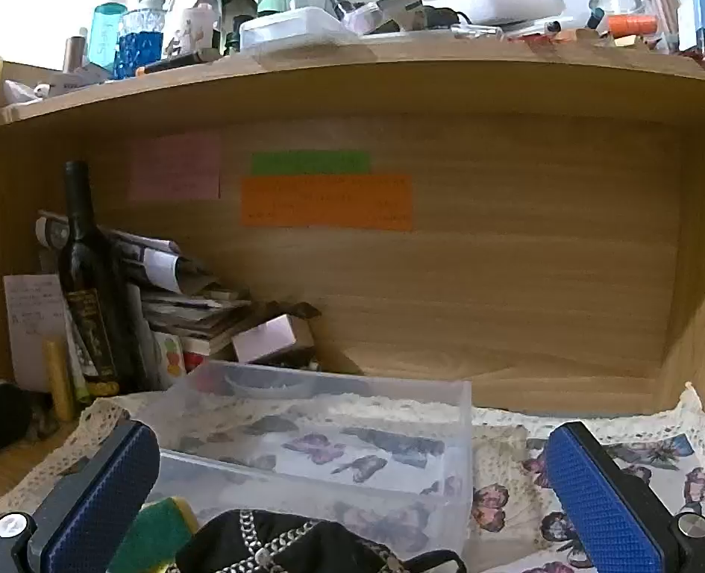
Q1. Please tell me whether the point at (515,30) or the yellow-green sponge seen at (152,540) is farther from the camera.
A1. The point at (515,30)

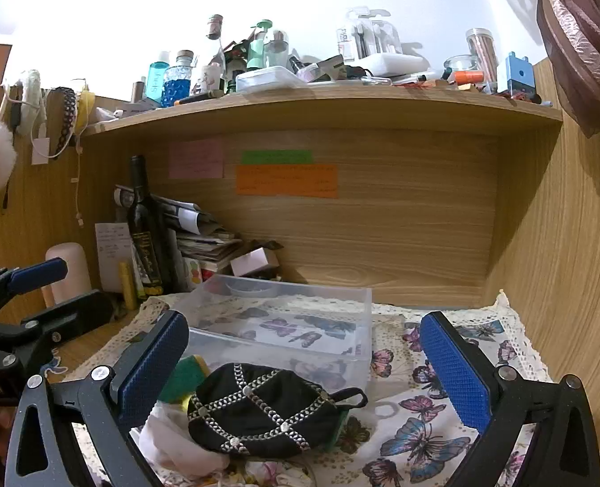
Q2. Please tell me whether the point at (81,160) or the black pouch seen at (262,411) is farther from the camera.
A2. The point at (81,160)

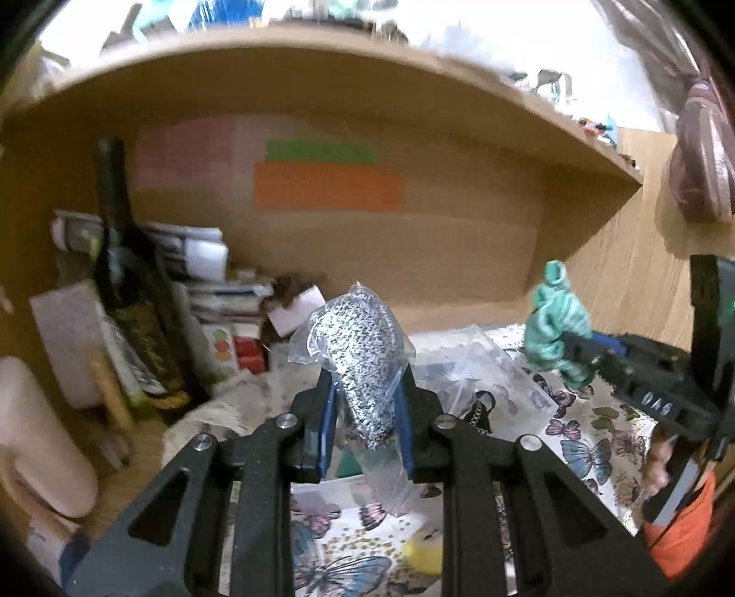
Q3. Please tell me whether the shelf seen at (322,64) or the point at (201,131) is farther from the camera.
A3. The point at (201,131)

